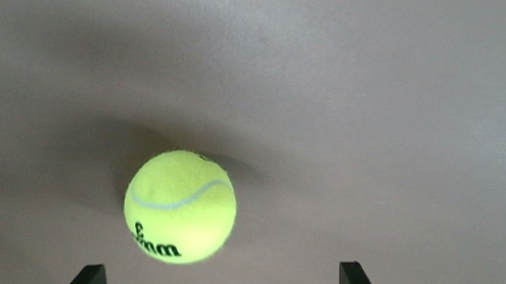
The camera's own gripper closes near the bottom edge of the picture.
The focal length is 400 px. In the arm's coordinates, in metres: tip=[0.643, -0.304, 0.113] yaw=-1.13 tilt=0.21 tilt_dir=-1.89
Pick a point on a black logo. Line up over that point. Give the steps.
Black logo: at (162, 249)
Spot straight below the gripper: (211, 204)
Gap right in the picture ≈ -0.030 m
Gap up in the picture ≈ -0.023 m
Picture right, in the arm's axes = (cos(yaw), sin(yaw)) = (cos(-1.13), sin(-1.13)) = (0.427, -0.904)
Picture up, in the arm's axes = (-sin(yaw), cos(yaw)) = (0.904, 0.427)
Move = gap right × picture right + gap up × picture up = -0.030 × (0.427, -0.904) + (-0.023) × (0.904, 0.427) = (-0.034, 0.017) m
New position = tip + move = (0.643, -0.304) + (-0.034, 0.017) = (0.609, -0.287) m
Length of the move = √((-0.034)² + 0.017²) = 0.038 m
Lined up before the move (within 0.02 m)? 0.038 ≥ 0.02, so no
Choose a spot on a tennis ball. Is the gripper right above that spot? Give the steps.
Tennis ball: at (180, 198)
Spot straight below the gripper: (211, 204)
Gap right in the picture ≈ -0.017 m
Gap up in the picture ≈ 0.006 m
Picture right, in the arm's axes = (cos(yaw), sin(yaw)) = (cos(-1.13), sin(-1.13)) = (0.427, -0.904)
Picture up, in the arm's axes = (-sin(yaw), cos(yaw)) = (0.904, 0.427)
Move = gap right × picture right + gap up × picture up = -0.017 × (0.427, -0.904) + 0.006 × (0.904, 0.427) = (-0.002, 0.018) m
New position = tip + move = (0.643, -0.304) + (-0.002, 0.018) = (0.641, -0.286) m
Length of the move = √((-0.002)² + 0.018²) = 0.018 m
Lined up (within 0.02 m)? 0.018 < 0.02, so yes
